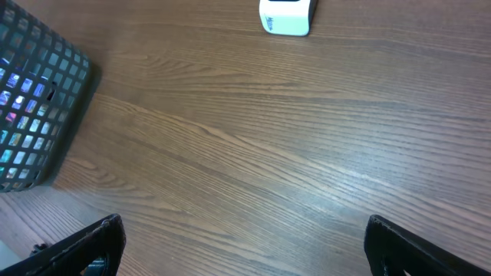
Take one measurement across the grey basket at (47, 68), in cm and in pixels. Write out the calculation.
Physical span ≈ 34.7 cm
Edge pixels: (46, 26), (46, 179)
Apparent span = 179 - 26 = 153 px
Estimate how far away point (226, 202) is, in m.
0.429
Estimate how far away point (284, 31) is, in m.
0.458
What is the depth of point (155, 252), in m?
0.455
